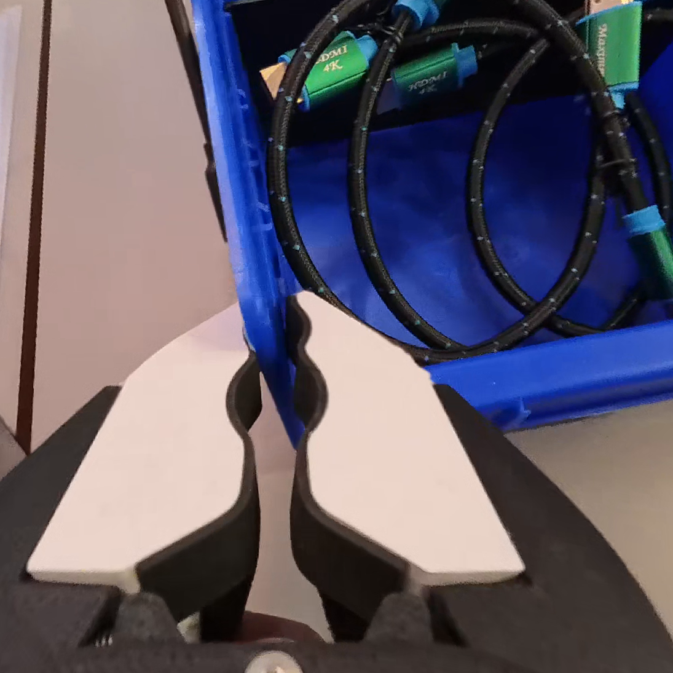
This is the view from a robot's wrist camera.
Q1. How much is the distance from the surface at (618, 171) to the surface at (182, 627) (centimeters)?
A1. It's about 20.4 cm.

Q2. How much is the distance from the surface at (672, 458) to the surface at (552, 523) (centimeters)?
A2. It's about 14.3 cm.

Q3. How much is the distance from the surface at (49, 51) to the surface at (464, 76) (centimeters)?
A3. It's about 26.1 cm.

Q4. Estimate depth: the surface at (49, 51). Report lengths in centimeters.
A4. Depth: 29.5 cm.

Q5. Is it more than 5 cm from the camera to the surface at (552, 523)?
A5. Yes

